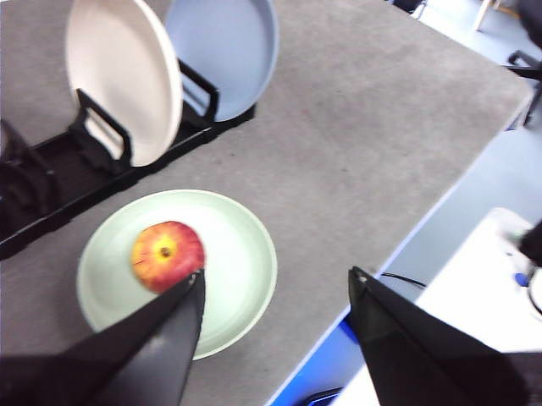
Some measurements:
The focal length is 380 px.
Q1. To make more packing room between the gripper and the apple, which direction should the apple be pushed, as seen from the camera, right or left?
A1. Left.

Q2. With pixel x growing to the right, is the apple's x-coordinate smaller or larger than the gripper's in the camera image?
A2. Smaller.

